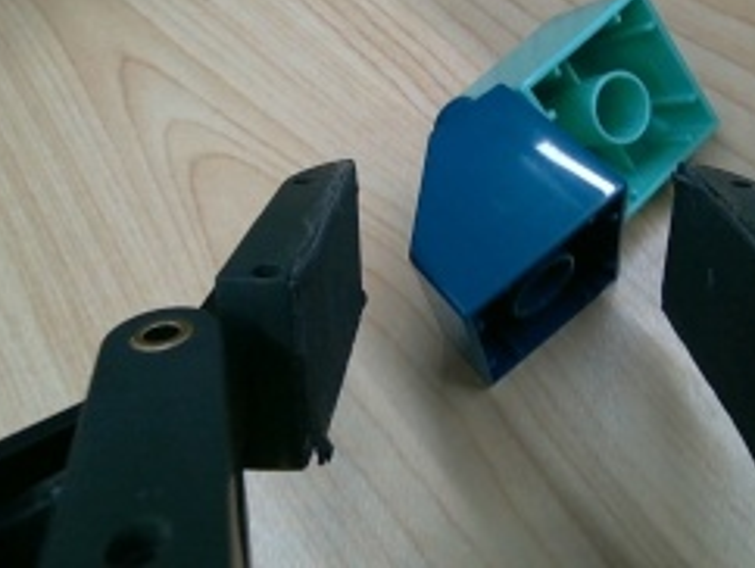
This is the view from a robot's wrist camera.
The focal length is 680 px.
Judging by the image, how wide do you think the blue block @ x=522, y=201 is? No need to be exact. 31mm or so.
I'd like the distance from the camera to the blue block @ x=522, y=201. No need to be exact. It's roughly 100mm from the lens.
